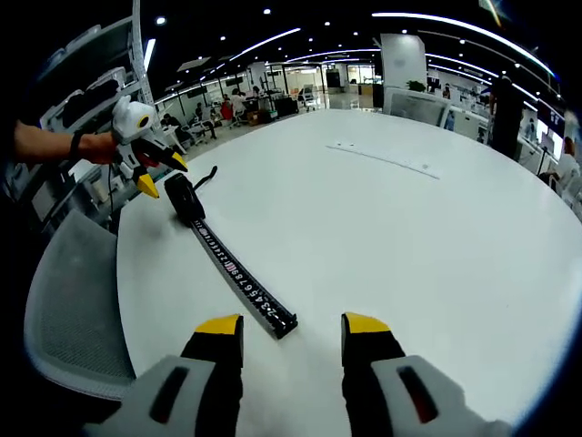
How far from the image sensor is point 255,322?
17.1 cm

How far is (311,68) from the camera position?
183.44 inches

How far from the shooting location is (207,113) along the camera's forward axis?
165.81 inches

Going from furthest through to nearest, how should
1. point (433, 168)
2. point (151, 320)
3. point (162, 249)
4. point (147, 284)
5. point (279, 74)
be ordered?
point (279, 74)
point (433, 168)
point (162, 249)
point (147, 284)
point (151, 320)

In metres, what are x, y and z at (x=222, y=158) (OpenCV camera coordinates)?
(-0.227, -0.210, 0.552)

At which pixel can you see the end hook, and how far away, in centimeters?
(284, 323), 15.3 centimeters

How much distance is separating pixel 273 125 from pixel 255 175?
0.534m

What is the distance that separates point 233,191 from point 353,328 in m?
0.349

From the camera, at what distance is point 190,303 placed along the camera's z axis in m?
0.194

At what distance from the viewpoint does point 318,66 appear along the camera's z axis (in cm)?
462.9

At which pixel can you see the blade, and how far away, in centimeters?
(233, 266), 21.4 centimeters

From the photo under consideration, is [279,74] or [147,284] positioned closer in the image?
[147,284]

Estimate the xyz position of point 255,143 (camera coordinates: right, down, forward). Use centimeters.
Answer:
(-13.1, -28.1, 60.8)

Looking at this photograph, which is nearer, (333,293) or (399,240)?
(333,293)

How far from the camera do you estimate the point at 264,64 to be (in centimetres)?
447.5

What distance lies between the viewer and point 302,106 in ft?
15.973

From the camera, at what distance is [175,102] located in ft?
13.955

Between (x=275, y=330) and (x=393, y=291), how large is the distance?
0.122 metres

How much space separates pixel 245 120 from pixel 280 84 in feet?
6.013
